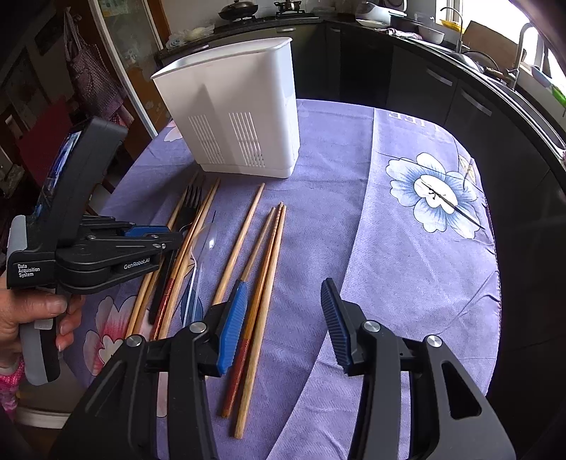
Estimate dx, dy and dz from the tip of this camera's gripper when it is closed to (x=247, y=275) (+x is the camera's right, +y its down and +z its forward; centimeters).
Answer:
(-3.3, 0.4, 7.4)

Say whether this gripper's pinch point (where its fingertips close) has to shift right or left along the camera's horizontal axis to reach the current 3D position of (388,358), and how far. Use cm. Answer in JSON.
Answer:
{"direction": "right", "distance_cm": 3.4}

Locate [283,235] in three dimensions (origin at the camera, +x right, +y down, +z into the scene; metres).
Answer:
(0.002, 0.002, 0.221)

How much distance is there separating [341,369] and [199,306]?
143mm

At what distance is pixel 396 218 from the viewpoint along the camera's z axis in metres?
0.213

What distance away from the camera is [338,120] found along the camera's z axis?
0.314 m

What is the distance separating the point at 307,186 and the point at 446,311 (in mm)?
205

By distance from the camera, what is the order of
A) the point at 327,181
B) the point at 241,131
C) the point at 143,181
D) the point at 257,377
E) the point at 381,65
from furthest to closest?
the point at 381,65 > the point at 143,181 > the point at 327,181 > the point at 241,131 > the point at 257,377

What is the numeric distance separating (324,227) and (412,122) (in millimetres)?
282

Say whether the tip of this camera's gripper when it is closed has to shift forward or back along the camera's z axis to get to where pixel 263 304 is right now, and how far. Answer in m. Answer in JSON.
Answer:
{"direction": "forward", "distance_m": 0.055}

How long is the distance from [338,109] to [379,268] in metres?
0.292

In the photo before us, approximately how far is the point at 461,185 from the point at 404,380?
0.258 meters

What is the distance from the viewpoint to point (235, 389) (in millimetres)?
149

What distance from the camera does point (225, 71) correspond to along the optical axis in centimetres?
14.1

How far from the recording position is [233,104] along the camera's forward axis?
0.174 m

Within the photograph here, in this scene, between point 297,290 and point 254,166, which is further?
point 254,166

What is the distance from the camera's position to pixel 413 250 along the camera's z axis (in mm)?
192

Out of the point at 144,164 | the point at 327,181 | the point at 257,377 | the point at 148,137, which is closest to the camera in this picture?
the point at 257,377

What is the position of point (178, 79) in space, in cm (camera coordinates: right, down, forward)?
(-9.9, -14.8, 15.3)

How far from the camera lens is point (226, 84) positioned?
0.507ft

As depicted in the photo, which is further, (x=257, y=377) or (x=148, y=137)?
(x=148, y=137)

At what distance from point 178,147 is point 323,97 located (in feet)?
5.883

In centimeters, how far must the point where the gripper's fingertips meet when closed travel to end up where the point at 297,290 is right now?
6.5

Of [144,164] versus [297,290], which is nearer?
[297,290]

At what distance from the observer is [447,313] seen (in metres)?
0.154

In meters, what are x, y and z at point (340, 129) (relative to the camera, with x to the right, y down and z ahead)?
(0.092, -0.160, 0.301)

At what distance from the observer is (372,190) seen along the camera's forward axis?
23.4 cm
